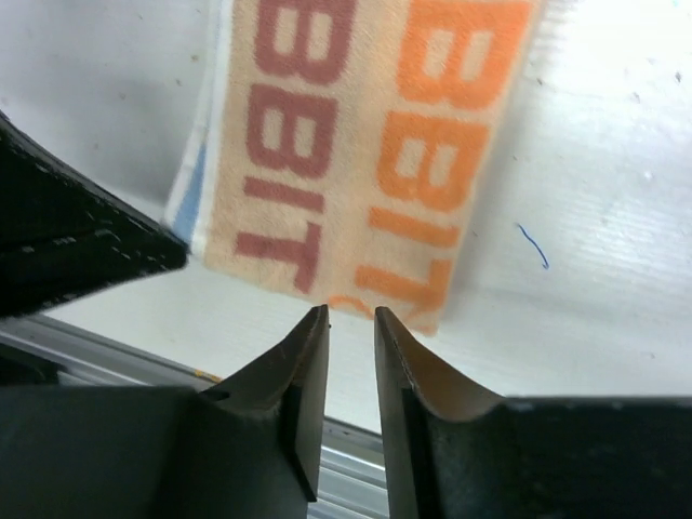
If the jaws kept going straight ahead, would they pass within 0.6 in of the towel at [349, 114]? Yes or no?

No.

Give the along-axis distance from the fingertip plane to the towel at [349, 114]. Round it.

About 8 cm.

